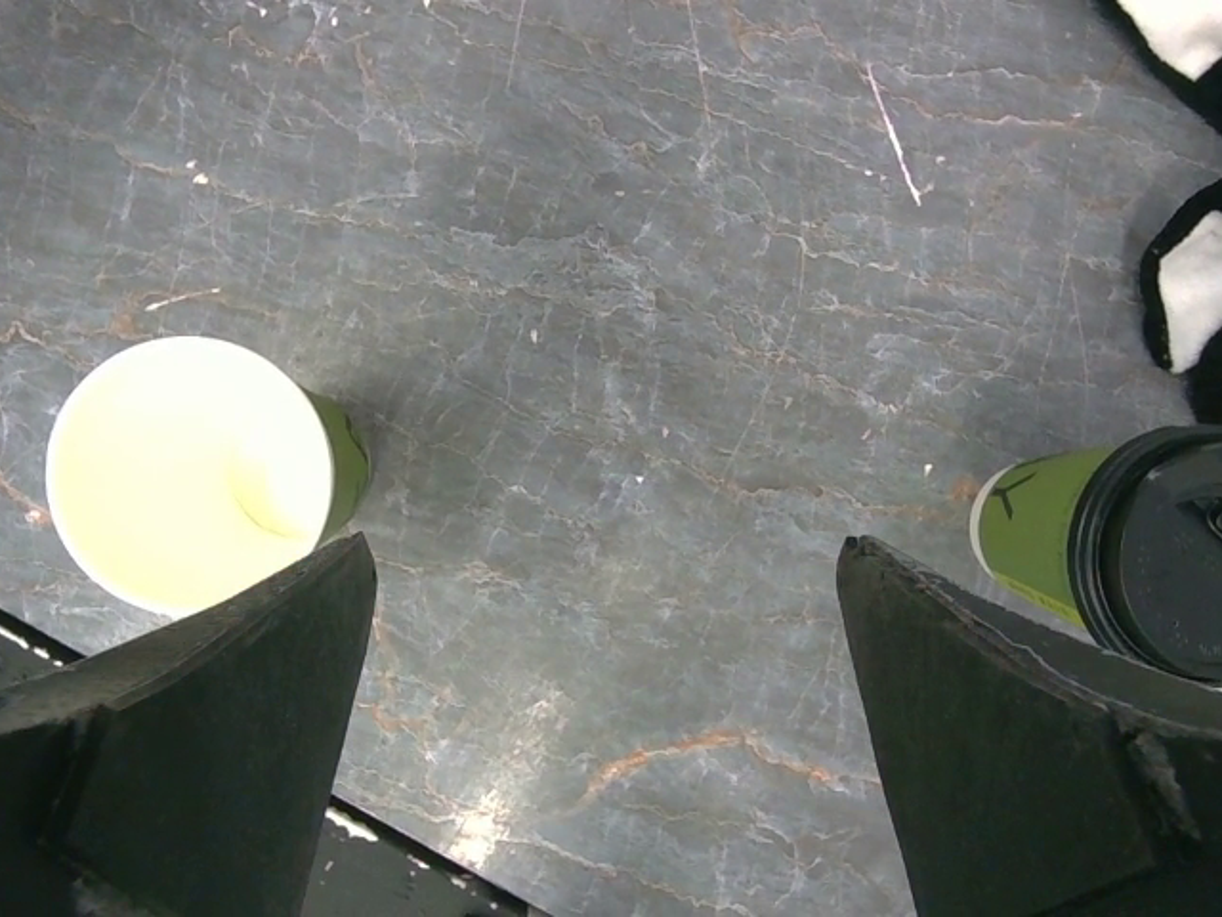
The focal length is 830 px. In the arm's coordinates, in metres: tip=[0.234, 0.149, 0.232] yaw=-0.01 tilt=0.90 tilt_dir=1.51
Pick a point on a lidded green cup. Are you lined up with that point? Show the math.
Lidded green cup: at (1173, 551)
Where the gripper would land, going straight down: (582, 502)
Gap right in the picture: about 0.190 m
Gap up in the picture: about -0.012 m
Picture right, in the arm's axes = (cos(yaw), sin(yaw)) = (cos(-0.01), sin(-0.01)) = (1.000, -0.010)
Picture up, in the arm's axes = (-sin(yaw), cos(yaw)) = (0.010, 1.000)
Move = gap right * picture right + gap up * picture up = 0.190 * (1.000, -0.010) + (-0.012) * (0.010, 1.000) = (0.190, -0.014) m
Goal = tip + move = (0.234, 0.149) + (0.190, -0.014) = (0.424, 0.135) m
Distance to move = sqrt(0.190^2 + (-0.014)^2) = 0.191 m
Lined up (within 0.02 m)? 0.191 >= 0.02, so no
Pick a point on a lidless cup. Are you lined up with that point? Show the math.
Lidless cup: at (188, 469)
Where the gripper would land, going straight down: (582, 502)
Gap right in the picture: about -0.145 m
Gap up in the picture: about 0.017 m
Picture right, in the arm's axes = (cos(yaw), sin(yaw)) = (cos(-0.01), sin(-0.01)) = (1.000, -0.010)
Picture up, in the arm's axes = (-sin(yaw), cos(yaw)) = (0.010, 1.000)
Move = gap right * picture right + gap up * picture up = -0.145 * (1.000, -0.010) + 0.017 * (0.010, 1.000) = (-0.145, 0.018) m
Goal = tip + move = (0.234, 0.149) + (-0.145, 0.018) = (0.089, 0.167) m
Distance to move = sqrt((-0.145)^2 + 0.018^2) = 0.146 m
Lined up (within 0.02 m)? 0.146 >= 0.02, so no
